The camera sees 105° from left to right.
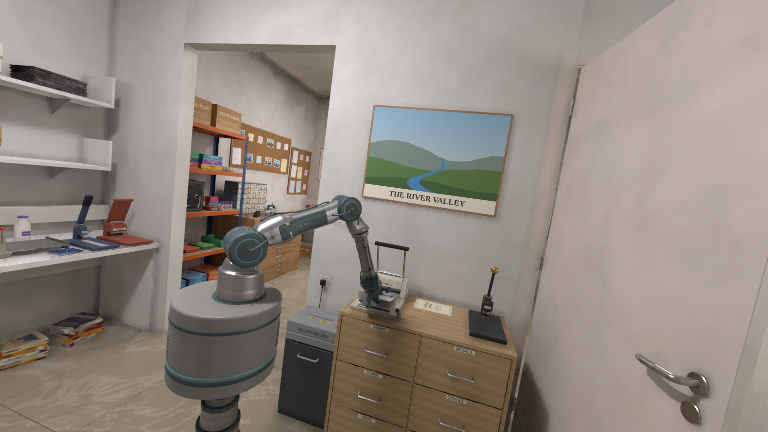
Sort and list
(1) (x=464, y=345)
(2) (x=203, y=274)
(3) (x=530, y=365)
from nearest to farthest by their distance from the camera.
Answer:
(1) (x=464, y=345) < (3) (x=530, y=365) < (2) (x=203, y=274)

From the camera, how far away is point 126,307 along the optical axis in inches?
97.60

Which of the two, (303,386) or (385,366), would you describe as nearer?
(385,366)

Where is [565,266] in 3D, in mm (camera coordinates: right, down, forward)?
(872, 243, 1419)

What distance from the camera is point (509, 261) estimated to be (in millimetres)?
1700

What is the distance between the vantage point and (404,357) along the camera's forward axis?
4.613 ft

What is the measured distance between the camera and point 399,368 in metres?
1.416

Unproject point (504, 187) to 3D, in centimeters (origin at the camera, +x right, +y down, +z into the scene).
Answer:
(68.8, -16.3, 168.5)

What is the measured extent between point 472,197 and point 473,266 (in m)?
0.410

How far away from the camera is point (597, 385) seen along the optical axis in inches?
42.90

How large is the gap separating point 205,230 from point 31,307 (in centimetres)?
154.1

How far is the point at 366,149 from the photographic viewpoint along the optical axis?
1885 millimetres

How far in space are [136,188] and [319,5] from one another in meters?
2.031

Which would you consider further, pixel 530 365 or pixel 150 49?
pixel 150 49

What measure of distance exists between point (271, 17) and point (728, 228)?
8.130ft

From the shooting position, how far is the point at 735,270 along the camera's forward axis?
696 millimetres

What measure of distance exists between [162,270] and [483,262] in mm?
2473

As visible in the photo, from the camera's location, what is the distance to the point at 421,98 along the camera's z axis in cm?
177.7

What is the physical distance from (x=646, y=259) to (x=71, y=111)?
11.678 feet

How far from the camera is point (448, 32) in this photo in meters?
1.716

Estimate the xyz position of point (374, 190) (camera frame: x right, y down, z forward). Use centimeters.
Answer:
(-6.0, -16.2, 187.4)

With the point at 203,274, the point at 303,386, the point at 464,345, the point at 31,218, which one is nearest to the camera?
the point at 464,345

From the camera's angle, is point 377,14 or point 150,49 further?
point 150,49
